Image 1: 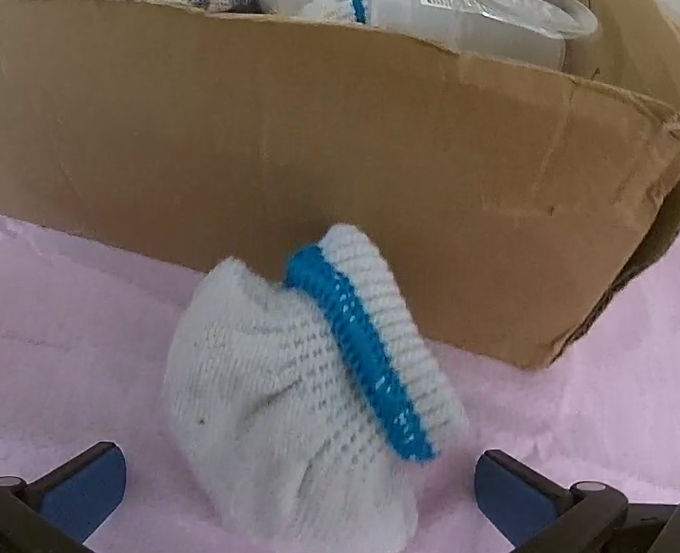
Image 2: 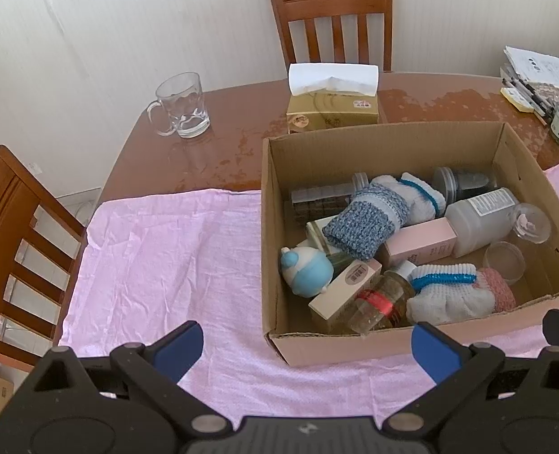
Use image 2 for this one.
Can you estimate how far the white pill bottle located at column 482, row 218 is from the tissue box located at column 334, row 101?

268 mm

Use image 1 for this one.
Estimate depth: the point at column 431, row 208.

126 mm

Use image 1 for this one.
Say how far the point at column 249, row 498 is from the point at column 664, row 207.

119 mm

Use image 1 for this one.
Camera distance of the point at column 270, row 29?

99 mm

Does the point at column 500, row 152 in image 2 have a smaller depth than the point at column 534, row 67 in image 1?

no

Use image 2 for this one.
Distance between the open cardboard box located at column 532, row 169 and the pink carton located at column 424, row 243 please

153 mm

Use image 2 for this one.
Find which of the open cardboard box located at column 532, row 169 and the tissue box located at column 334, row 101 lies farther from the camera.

the tissue box

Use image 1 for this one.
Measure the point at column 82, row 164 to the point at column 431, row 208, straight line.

104 mm

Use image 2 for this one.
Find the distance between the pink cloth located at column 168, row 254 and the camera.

411 mm

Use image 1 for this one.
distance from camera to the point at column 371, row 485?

118 mm

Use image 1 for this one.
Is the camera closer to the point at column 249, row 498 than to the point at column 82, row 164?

yes

